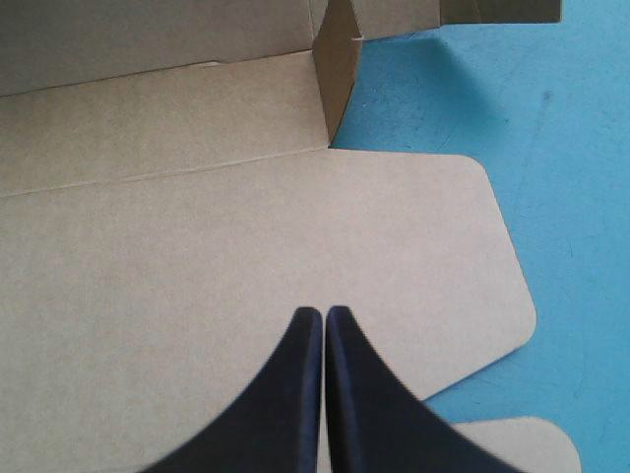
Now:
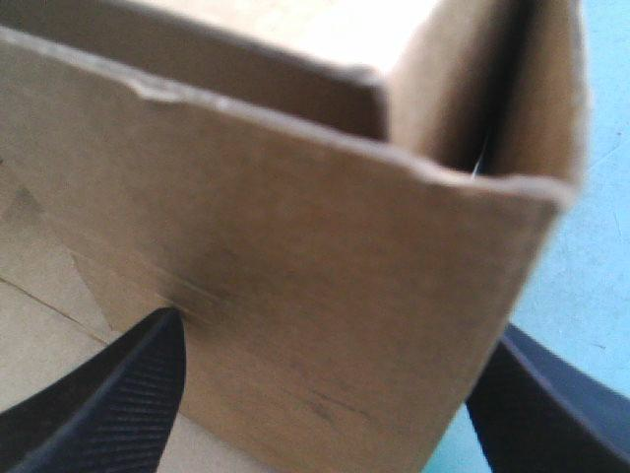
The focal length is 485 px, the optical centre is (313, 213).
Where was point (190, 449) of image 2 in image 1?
[161, 244]
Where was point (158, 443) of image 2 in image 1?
on the gripper
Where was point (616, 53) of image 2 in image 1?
out of view
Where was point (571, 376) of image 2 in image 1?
on the gripper
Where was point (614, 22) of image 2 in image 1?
out of view
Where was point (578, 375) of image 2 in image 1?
on the gripper
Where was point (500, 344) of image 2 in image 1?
on the gripper
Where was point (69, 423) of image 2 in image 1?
on the gripper
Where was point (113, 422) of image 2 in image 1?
on the gripper
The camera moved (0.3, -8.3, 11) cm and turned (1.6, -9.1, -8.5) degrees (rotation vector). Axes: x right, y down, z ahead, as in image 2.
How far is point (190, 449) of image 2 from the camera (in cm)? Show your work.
Match in image 1: (161, 244)
Lens distortion: small
Without the rotation = (161, 244) rotated by (-1.6, 9.1, 8.5) degrees = (238, 240)
Parallax in y = 240 - 449 = -209 px
Pixels from centre = 240 - 213 = 27 px
Depth = (focal length × move down - pixels from centre × move ahead) / parallax = (485 × (-8.3) - 27 × 11) / (-209) = (-4025.5 - 297) / (-209) = -4322.5 / (-209) = 20.7 cm
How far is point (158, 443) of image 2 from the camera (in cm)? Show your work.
Match in image 1: it moves with the camera, so can't triangulate
Estimated depth ≈ 10.6 cm
